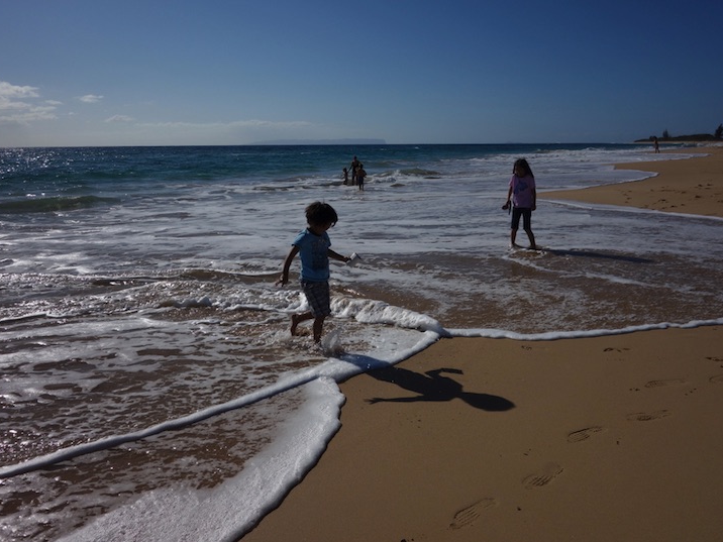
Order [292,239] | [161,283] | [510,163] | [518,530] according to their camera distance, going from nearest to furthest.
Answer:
[518,530] → [161,283] → [292,239] → [510,163]

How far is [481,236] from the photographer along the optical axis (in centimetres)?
979

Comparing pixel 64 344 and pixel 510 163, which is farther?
pixel 510 163

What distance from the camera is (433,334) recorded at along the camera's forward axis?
16.1 ft

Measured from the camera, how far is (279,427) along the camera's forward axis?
3368 mm

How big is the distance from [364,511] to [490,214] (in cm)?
1089

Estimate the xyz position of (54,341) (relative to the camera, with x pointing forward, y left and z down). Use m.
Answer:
(4.97, 2.84, 0.65)

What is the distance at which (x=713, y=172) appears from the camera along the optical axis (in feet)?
70.6

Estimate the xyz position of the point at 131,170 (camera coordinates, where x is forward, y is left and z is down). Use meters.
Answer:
(37.76, 16.16, -7.11)

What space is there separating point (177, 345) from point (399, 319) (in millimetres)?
2106

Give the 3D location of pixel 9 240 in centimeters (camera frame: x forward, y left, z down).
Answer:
(1088, 710, -61)

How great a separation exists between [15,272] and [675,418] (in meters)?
8.37

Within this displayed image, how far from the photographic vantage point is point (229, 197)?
20304 mm

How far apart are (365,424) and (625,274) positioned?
4.97 meters

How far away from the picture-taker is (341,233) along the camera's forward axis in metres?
10.7

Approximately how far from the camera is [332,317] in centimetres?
567

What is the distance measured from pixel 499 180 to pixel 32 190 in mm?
21470

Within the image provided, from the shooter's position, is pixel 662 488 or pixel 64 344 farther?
pixel 64 344

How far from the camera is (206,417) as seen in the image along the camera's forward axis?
11.5 feet

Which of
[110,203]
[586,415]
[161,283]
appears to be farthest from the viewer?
[110,203]

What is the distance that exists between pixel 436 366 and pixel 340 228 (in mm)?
7400

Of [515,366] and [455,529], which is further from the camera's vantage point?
[515,366]

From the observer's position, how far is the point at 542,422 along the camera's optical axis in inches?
129
